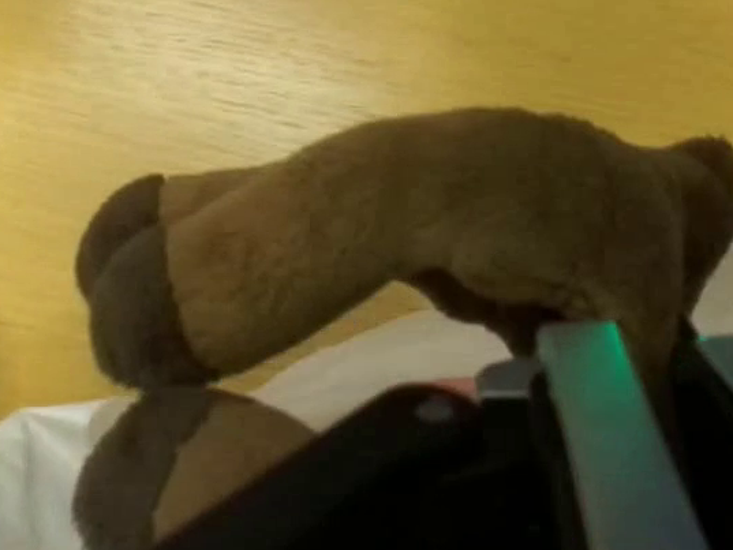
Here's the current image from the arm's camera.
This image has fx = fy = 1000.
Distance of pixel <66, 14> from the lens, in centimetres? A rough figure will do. 43
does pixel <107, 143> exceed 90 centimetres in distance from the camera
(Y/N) N
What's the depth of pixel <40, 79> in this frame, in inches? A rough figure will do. 17
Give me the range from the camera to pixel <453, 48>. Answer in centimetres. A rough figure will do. 43
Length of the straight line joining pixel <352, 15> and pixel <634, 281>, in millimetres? 316
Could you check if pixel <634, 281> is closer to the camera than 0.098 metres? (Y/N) N
